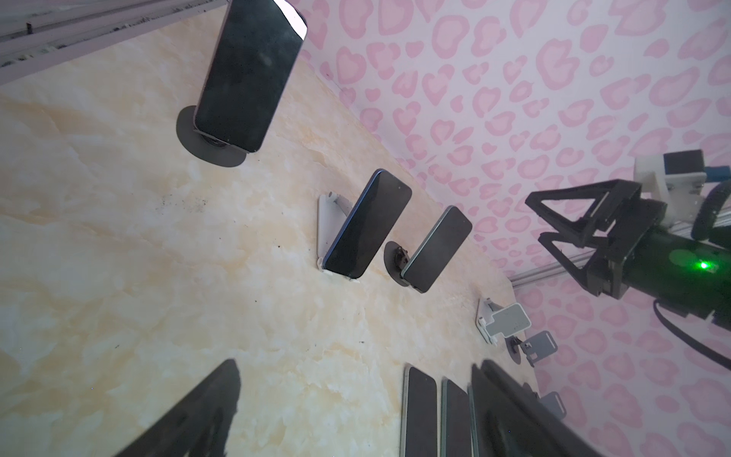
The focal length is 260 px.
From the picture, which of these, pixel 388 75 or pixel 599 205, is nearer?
pixel 599 205

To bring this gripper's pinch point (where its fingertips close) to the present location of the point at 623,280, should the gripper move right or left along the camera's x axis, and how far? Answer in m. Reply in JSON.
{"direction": "right", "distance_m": 0.265}

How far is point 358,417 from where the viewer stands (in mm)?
311

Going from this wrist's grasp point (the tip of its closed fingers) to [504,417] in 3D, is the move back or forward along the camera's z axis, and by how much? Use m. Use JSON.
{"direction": "back", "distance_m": 0.017}

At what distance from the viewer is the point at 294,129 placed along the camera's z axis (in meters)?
0.45

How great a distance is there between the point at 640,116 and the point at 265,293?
840 mm

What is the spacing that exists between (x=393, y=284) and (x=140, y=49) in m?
0.47

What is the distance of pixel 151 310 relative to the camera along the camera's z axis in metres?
0.22

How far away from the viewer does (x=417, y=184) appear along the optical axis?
2.381 ft

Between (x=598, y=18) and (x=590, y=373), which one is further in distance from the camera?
(x=590, y=373)

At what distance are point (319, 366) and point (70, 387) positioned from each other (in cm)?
20.6

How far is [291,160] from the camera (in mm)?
412

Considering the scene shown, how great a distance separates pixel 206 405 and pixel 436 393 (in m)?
0.43

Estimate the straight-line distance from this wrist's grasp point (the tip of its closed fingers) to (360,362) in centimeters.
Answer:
27.8

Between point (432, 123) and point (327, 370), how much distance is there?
0.58 meters

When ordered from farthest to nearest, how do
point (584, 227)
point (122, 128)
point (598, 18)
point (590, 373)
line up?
point (590, 373) → point (598, 18) → point (122, 128) → point (584, 227)

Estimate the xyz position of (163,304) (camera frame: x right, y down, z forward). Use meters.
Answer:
(-0.170, 0.063, 0.227)

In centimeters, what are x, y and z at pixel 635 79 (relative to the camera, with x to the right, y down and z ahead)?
(57.5, -28.7, 52.6)

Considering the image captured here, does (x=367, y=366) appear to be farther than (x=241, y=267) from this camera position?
Yes

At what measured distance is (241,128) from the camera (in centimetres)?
28.7

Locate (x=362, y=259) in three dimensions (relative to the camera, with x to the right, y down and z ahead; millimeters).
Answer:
(10, 42, 369)

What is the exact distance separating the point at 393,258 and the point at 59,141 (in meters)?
0.45

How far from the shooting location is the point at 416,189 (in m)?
0.70

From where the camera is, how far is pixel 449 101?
607 millimetres

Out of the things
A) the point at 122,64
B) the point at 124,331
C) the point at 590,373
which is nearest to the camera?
the point at 124,331

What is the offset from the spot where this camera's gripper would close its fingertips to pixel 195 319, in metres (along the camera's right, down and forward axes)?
(-0.149, 0.028, 0.144)

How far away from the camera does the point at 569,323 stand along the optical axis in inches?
31.76
